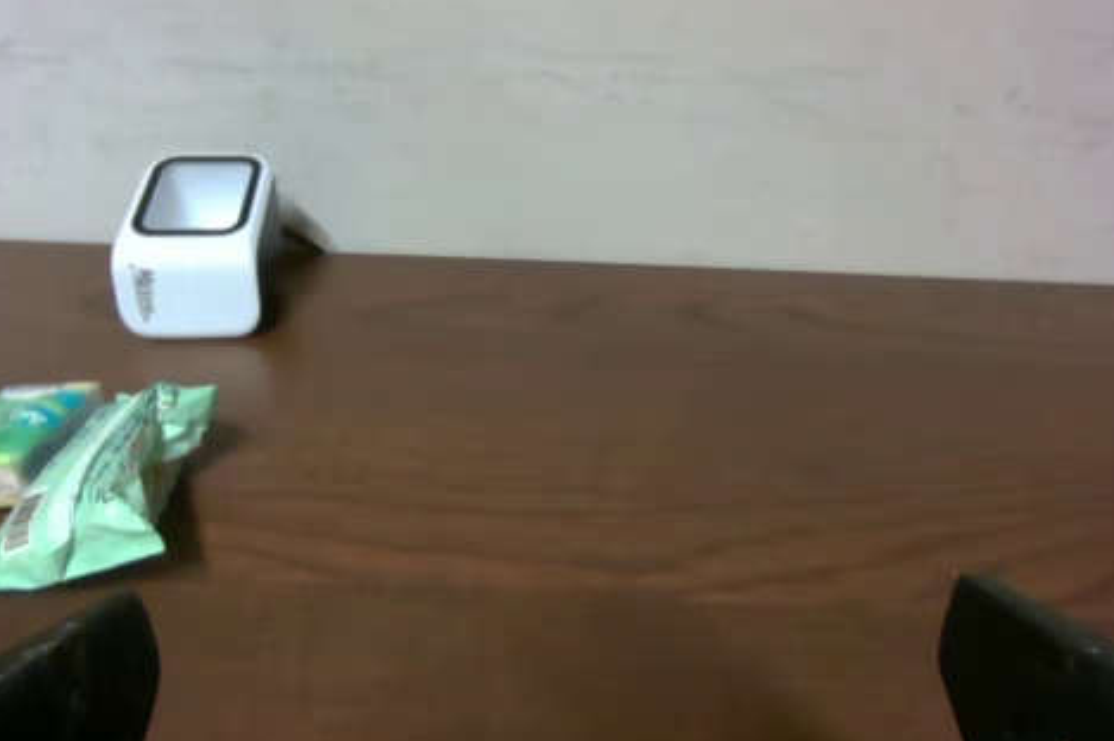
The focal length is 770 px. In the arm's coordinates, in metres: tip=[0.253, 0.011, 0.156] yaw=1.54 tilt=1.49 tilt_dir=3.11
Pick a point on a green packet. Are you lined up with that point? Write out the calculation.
Green packet: pixel (79, 526)
Going straight down, the gripper lands: below the image
Offset right in the image ≈ -0.177 m
Offset up in the image ≈ 0.165 m
Image right, in the arm's axes = (cos(yaw), sin(yaw)) = (cos(1.54), sin(1.54)) = (0.031, 1.000)
Image up, in the arm's axes = (-sin(yaw), cos(yaw)) = (-1.000, 0.031)
Move = offset right · image right + offset up · image up = -0.177 · (0.031, 1.000) + 0.165 · (-1.000, 0.031) = (-0.170, -0.172) m
Target = tip + move = (0.253, 0.011) + (-0.170, -0.172) = (0.083, -0.161) m
Distance to move = √((-0.170)² + (-0.172)²) = 0.242 m
Lined up (within 0.02 m)? 0.242 ≥ 0.02, so no
